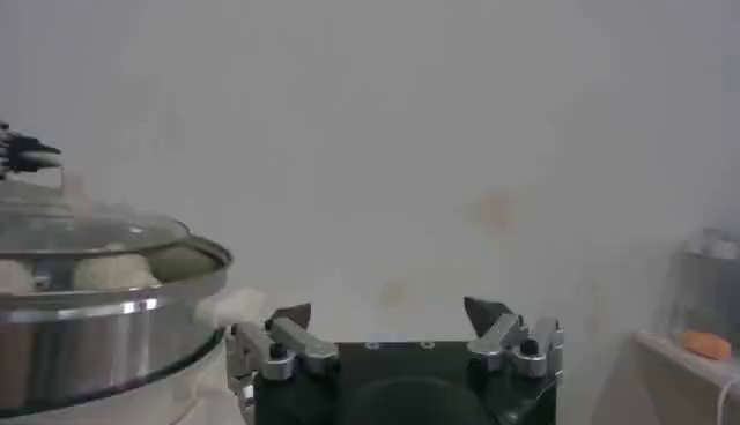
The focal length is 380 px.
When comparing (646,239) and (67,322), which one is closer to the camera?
(67,322)

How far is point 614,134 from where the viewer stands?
681mm

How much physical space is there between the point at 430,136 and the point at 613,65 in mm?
351

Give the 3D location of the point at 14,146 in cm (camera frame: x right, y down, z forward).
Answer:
(-31.2, -6.3, 32.4)

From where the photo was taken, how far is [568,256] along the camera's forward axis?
705 millimetres

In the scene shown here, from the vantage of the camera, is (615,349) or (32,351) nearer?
(32,351)

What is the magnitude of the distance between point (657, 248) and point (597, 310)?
0.528ft

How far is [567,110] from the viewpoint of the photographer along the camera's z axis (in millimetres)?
675

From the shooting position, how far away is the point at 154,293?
0.27 m

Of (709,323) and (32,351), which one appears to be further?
(709,323)

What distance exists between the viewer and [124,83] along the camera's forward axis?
66.0 cm

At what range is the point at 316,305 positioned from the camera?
2.312 feet

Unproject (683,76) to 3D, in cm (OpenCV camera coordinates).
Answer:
(56.2, -25.5, 67.2)

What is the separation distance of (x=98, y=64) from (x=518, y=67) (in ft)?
2.44

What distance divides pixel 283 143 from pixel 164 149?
0.21 metres

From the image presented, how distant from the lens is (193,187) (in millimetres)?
681

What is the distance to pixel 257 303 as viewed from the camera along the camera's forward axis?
1.181ft

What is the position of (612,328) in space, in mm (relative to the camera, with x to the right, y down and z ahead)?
(463, 214, 721)

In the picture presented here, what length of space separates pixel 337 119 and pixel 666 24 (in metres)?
0.61

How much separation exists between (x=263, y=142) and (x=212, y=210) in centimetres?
15.6

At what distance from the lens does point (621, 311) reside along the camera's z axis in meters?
0.72
